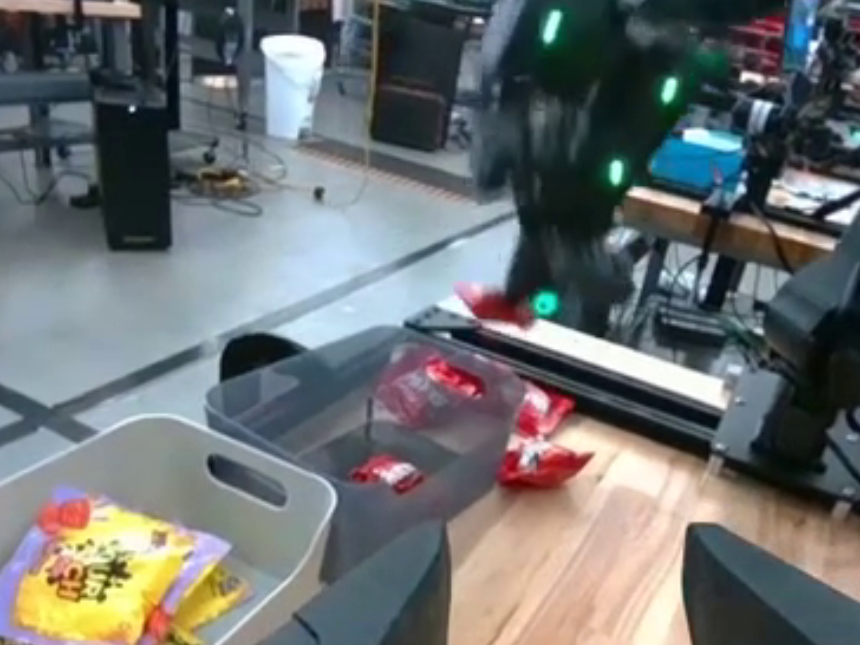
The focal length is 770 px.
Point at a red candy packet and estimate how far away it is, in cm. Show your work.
Location: (539, 466)
Edges: (504, 464), (587, 464)
Size in pixels = 587 - 504 = 83 px
Real size ≈ 6.5 cm
Distance from the camera = focal length × real size / size in pixels = 770 × 6.5 / 83 = 60.3 cm
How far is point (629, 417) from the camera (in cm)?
70.0
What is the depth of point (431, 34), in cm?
509.3
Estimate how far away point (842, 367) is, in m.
0.583
